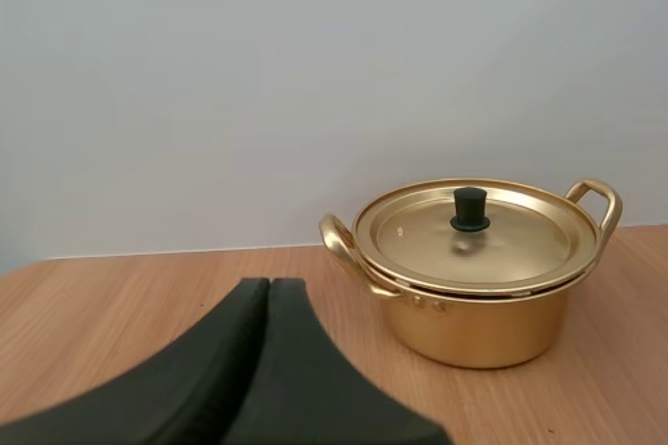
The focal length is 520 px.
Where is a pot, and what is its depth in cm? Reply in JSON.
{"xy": [474, 264], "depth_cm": 32.7}
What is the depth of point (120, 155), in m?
0.486
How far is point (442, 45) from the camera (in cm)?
44.4
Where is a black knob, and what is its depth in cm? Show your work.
Location: (468, 219)
Edges: (470, 187), (470, 231)
Size in pixels = 231 − 187 = 44 px
True size ≈ 3.1 cm
Depth = focal length × true size ÷ size in pixels = 520 × 3.1 ÷ 44 = 36.6 cm
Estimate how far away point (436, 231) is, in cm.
36.7
